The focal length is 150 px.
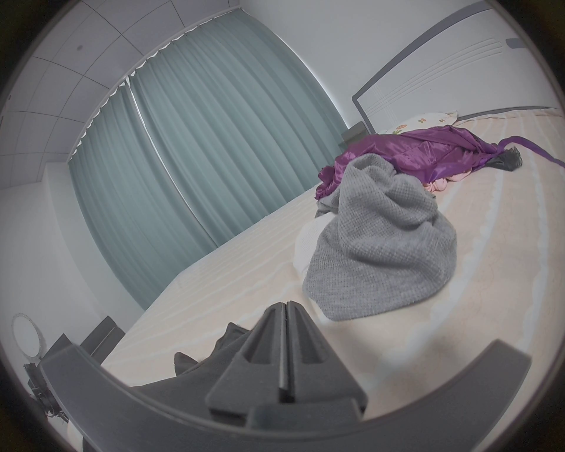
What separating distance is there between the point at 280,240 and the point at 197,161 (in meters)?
1.243

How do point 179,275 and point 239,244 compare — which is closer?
point 239,244

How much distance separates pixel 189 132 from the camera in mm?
1125

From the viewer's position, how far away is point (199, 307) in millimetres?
325

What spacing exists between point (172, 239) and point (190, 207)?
42.6 centimetres

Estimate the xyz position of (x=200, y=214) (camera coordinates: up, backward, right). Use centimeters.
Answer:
(10.1, -131.5, -76.0)

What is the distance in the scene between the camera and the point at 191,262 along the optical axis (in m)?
1.424

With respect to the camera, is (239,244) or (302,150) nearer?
(239,244)

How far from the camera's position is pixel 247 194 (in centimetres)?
131.7

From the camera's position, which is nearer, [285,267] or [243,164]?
[285,267]

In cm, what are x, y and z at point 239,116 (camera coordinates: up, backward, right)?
(97.0, -114.7, -38.2)

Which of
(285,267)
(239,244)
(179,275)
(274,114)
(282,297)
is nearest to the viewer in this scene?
(282,297)

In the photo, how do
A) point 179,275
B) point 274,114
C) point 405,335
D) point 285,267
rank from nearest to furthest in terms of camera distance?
point 405,335
point 285,267
point 179,275
point 274,114

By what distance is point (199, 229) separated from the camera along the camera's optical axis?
4.443ft

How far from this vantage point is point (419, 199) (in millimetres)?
111

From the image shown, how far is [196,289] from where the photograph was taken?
47.4 cm

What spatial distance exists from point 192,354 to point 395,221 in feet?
1.079

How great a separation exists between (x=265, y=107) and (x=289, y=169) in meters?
0.616

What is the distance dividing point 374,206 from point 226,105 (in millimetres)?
1563

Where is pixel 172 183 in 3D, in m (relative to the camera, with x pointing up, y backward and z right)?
(0.400, -1.230, -1.050)

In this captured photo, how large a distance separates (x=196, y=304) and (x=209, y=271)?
0.817 feet

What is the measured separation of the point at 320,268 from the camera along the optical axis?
6.68 inches

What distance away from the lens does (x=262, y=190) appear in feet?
4.353
